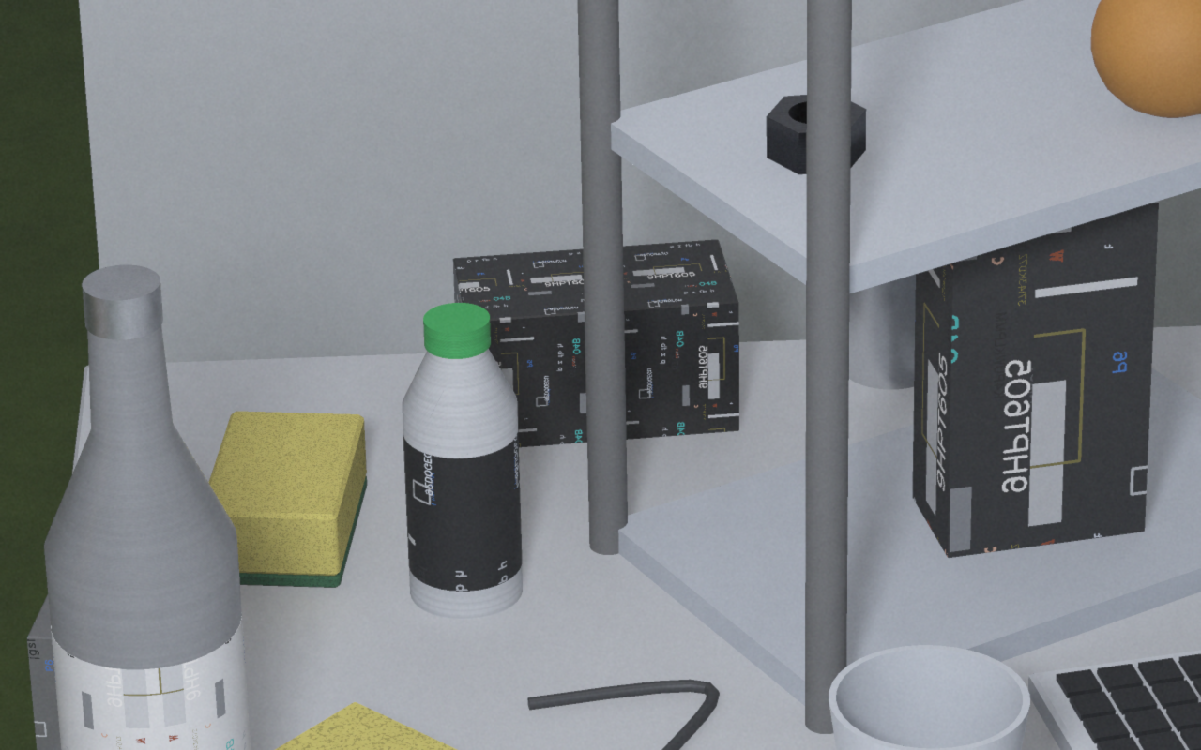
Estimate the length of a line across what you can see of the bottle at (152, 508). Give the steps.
Real size ~ 6.5 cm
Edge pixels: (56, 515), (221, 504)
Apparent size = sqrt((221 - 56)**2 + (515 - 504)**2) = 165 px
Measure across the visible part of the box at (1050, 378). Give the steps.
Real size ~ 11.0 cm
Edge pixels: (914, 377), (1150, 380)
Apparent size = sqrt((1150 - 914)**2 + (380 - 377)**2) = 236 px
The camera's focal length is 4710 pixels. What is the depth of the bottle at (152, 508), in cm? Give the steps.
Depth = focal length * real size / apparent size = 4710 * 6.5 / 165 = 185.5 cm
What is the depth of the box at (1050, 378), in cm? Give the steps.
Depth = focal length * real size / apparent size = 4710 * 11.0 / 236 = 219.5 cm
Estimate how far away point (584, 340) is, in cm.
227.6
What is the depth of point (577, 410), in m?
2.29
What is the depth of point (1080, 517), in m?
2.18
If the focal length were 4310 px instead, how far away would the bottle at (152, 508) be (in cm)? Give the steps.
Depth = focal length * real size / apparent size = 4310 * 6.5 / 165 = 169.8 cm
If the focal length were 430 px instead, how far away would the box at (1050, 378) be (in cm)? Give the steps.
Depth = focal length * real size / apparent size = 430 * 11.0 / 236 = 20.0 cm
